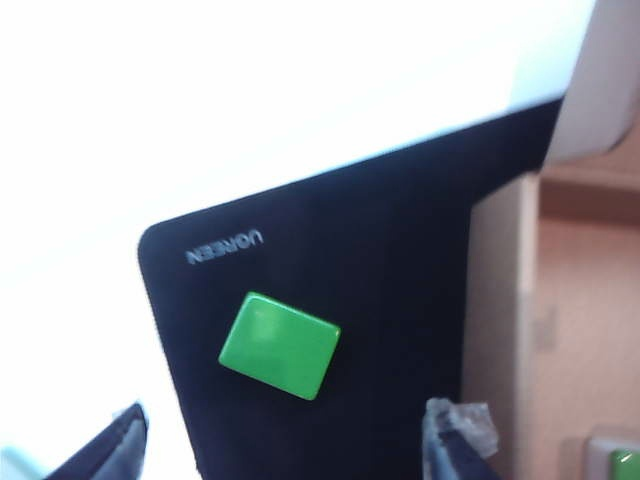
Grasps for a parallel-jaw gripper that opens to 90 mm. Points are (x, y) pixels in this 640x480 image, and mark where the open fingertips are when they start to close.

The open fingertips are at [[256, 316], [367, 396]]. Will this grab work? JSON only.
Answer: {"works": false, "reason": "finger_hits_object"}

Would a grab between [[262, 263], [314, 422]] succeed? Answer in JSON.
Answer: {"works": true}

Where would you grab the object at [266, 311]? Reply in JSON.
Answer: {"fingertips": [[259, 402], [306, 286]]}

